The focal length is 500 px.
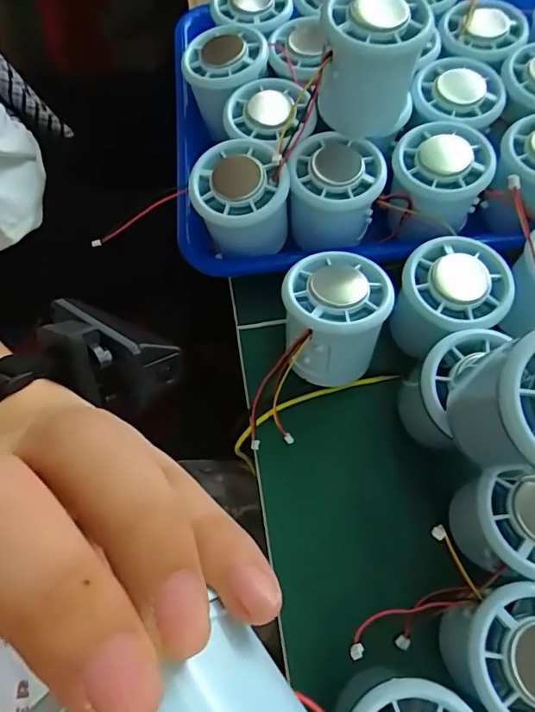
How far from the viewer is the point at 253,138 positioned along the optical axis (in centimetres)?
29.8

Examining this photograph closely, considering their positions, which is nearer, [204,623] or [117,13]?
[204,623]

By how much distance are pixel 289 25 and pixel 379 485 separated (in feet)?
0.990

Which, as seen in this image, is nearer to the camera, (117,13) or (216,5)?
(216,5)

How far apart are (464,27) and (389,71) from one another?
113 millimetres

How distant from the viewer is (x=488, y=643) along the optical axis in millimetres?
202

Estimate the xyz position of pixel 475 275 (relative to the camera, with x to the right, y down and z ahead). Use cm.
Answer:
(11.2, -4.4, 27.1)

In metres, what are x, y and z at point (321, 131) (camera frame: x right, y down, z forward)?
(0.032, -0.133, 0.297)

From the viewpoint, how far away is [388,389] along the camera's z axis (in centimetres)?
30.1

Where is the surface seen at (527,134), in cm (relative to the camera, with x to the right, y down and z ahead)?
(15.4, -13.1, 29.7)

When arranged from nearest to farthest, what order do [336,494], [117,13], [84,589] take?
[84,589]
[336,494]
[117,13]

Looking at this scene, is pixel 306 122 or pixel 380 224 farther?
pixel 380 224

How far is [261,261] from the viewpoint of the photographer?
0.300m

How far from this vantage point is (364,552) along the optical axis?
0.875 feet

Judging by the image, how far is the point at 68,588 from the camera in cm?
7.5

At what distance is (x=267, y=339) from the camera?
1.056 ft

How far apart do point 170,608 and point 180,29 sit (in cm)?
42.1

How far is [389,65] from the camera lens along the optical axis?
25.8cm

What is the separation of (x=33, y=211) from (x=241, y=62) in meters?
0.284

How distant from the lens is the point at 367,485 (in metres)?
0.280

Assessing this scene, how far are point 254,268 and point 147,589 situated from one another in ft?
0.767

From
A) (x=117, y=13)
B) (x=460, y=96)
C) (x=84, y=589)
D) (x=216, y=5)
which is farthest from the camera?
(x=117, y=13)

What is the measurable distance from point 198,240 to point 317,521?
18.3cm
